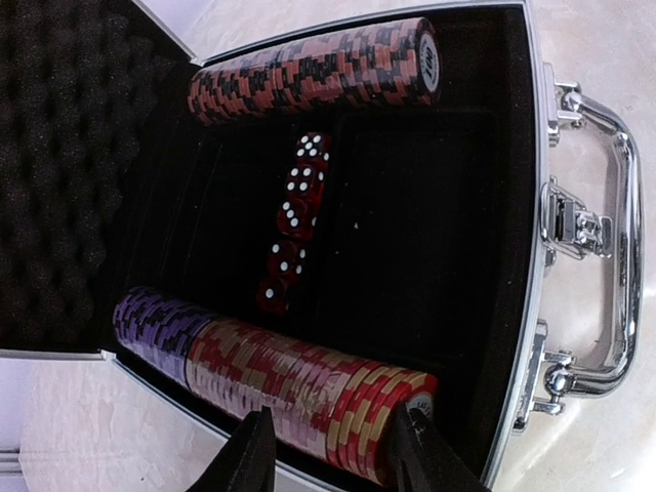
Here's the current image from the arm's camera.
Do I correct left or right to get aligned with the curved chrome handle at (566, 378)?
Right
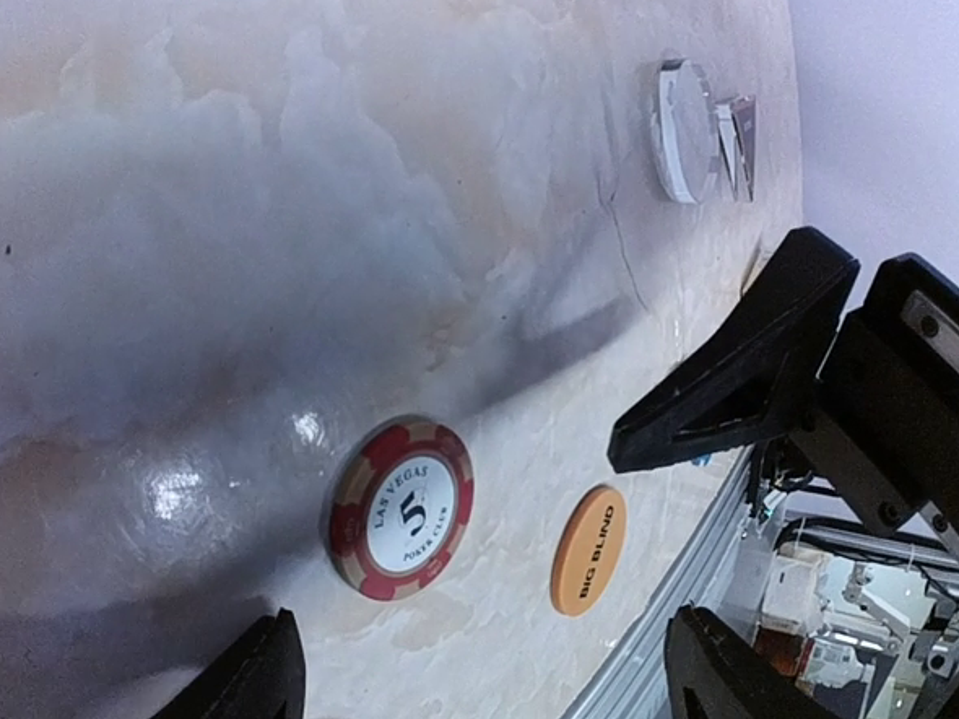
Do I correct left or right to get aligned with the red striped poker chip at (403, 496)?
Left
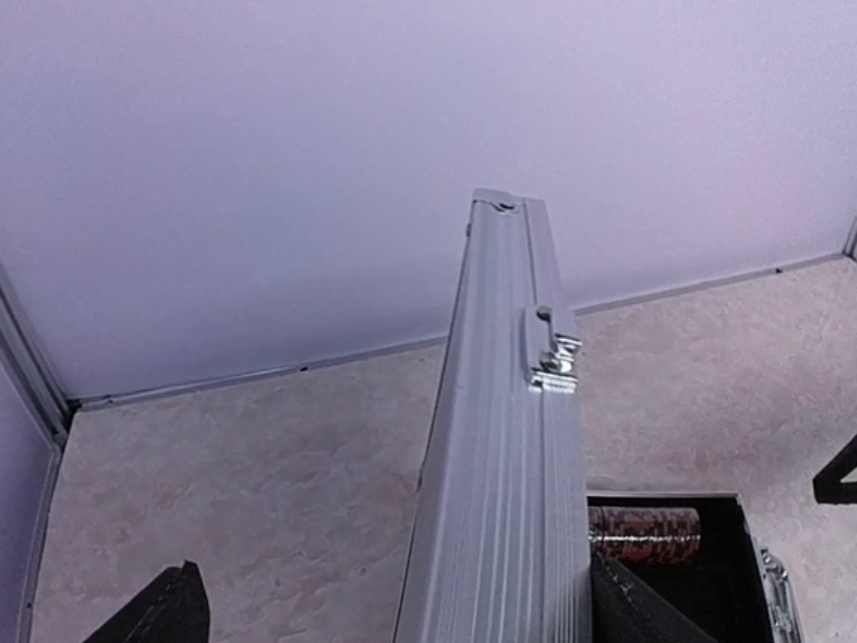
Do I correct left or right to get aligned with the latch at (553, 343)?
Right
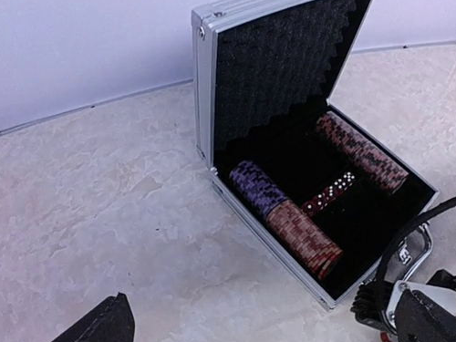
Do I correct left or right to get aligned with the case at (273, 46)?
Right
